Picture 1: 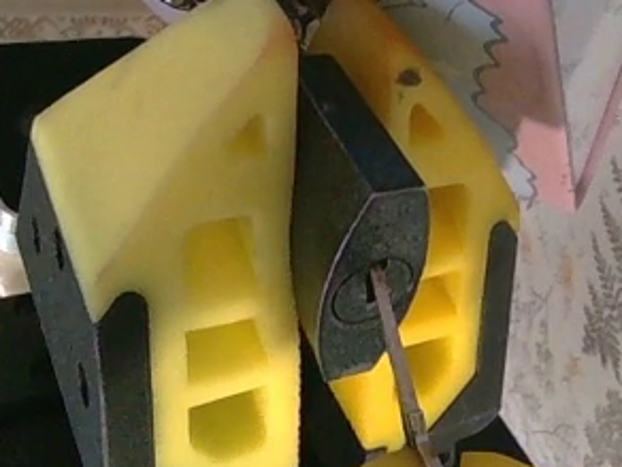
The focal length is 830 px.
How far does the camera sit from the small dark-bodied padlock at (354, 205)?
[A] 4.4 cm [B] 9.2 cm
B
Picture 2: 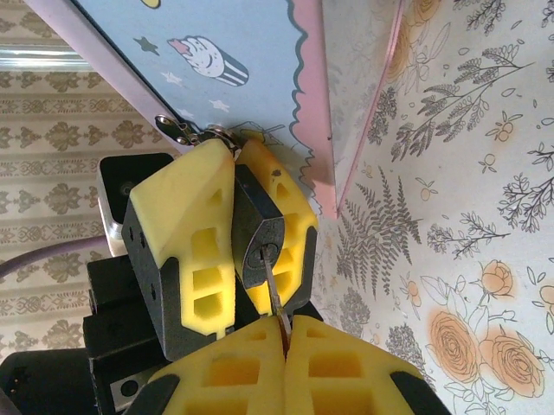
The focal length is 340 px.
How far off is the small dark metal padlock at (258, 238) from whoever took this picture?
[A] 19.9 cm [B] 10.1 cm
B
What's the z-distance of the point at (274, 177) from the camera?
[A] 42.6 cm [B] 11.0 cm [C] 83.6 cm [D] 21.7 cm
B
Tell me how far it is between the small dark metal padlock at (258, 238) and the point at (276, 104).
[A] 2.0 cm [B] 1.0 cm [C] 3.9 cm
C
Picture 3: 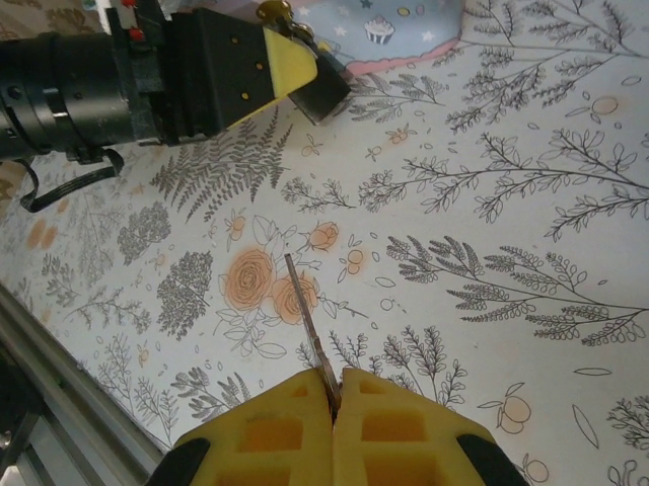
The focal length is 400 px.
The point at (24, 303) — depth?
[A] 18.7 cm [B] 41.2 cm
B
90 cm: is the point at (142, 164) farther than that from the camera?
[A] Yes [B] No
B
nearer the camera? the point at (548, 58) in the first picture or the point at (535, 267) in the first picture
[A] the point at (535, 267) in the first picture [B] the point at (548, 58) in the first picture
B
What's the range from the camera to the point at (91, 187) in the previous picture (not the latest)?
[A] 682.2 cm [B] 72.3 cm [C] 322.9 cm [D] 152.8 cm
B
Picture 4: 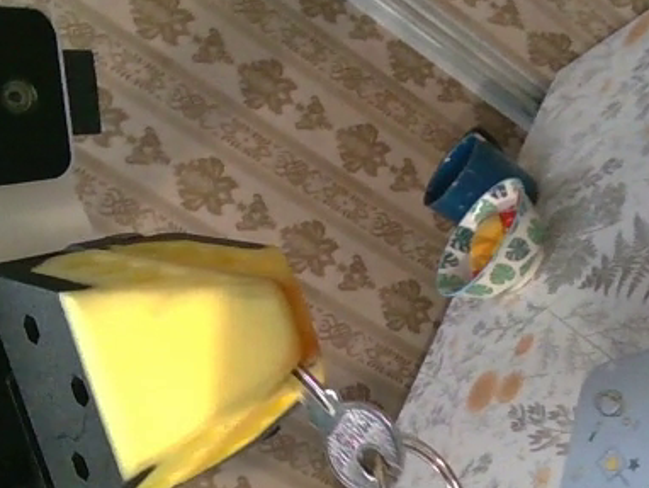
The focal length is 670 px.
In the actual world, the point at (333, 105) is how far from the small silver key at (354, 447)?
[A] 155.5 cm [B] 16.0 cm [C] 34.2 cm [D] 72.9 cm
D
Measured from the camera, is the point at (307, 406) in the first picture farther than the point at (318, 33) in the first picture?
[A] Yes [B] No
A
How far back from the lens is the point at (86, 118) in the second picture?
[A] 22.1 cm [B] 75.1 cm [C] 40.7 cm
B
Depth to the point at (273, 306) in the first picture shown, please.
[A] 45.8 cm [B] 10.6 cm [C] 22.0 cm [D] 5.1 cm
B
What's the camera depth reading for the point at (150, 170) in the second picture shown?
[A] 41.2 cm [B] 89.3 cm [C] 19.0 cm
C
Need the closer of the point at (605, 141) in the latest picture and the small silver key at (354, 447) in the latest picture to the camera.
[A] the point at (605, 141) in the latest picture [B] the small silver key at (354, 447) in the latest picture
B
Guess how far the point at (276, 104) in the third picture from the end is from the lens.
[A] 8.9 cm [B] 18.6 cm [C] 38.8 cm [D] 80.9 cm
A
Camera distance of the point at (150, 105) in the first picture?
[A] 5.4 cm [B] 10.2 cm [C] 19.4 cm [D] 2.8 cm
B
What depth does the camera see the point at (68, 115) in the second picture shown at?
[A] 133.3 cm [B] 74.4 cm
B
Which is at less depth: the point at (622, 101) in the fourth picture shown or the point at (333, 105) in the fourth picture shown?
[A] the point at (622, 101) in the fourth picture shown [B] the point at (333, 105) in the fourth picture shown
A
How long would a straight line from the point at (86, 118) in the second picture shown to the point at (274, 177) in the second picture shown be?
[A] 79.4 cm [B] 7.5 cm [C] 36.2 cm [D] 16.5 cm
A
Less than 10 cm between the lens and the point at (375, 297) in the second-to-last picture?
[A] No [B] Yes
A
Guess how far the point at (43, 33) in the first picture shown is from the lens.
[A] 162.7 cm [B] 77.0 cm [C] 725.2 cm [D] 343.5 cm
B
